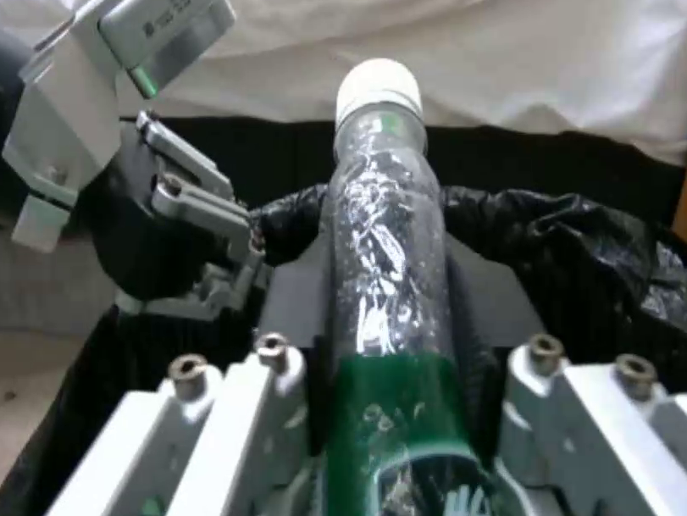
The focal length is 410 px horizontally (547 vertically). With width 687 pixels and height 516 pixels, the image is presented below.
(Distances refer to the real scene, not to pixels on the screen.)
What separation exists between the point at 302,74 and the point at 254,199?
157 millimetres

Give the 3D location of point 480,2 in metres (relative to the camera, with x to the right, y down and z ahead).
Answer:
(0.188, -0.263, 0.568)

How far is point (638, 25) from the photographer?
0.621 m

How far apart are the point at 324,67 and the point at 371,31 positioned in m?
0.072

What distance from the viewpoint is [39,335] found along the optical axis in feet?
2.446

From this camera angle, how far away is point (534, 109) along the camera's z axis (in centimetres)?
62.3

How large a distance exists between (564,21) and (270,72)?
0.433 meters

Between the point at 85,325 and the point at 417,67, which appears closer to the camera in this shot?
the point at 417,67

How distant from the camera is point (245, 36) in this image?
519 mm

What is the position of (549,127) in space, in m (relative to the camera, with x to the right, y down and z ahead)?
(0.320, -0.152, 0.637)

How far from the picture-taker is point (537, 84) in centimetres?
61.9

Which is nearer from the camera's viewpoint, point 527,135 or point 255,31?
point 255,31

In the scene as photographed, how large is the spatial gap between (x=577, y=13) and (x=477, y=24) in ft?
0.533

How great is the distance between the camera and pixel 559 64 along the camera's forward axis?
61.8cm

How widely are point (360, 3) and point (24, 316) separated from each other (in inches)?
26.50

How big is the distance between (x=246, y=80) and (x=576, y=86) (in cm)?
48.8

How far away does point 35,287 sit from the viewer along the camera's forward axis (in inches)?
26.76

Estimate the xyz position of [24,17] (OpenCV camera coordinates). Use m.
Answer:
(-0.361, -0.204, 0.482)

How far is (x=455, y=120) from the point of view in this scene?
2.022ft

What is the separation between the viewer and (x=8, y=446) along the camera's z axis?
1.798ft
